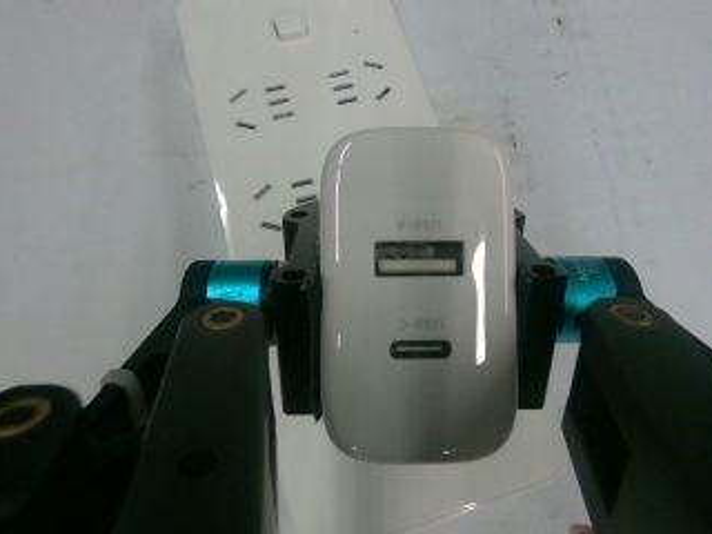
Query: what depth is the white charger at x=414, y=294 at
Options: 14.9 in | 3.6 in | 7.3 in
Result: 3.6 in
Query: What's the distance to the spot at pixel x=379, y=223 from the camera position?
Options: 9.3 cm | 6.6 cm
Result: 9.3 cm
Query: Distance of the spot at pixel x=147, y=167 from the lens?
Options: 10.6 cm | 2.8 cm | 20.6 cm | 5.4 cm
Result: 20.6 cm
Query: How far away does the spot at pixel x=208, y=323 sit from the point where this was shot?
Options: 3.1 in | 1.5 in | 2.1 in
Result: 3.1 in
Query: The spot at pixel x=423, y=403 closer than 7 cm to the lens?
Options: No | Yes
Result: No
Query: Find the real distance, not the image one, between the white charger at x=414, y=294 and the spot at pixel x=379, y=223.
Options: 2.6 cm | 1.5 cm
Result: 1.5 cm
